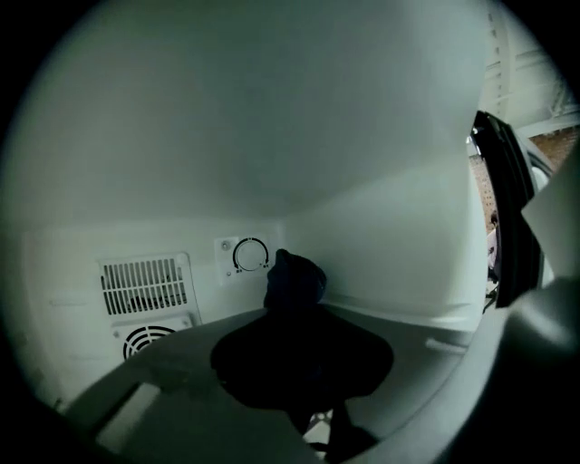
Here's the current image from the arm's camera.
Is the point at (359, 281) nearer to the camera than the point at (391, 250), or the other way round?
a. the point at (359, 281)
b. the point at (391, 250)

b. the point at (391, 250)

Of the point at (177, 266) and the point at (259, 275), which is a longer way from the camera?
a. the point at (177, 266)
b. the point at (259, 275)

b. the point at (259, 275)

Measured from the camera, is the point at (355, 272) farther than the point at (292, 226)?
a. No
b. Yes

a. No

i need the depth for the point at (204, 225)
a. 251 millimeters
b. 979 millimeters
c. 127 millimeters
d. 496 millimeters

c. 127 millimeters

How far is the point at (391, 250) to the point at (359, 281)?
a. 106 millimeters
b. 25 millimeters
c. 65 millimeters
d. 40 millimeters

d. 40 millimeters

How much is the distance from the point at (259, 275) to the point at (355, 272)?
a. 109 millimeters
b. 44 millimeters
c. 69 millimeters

a. 109 millimeters

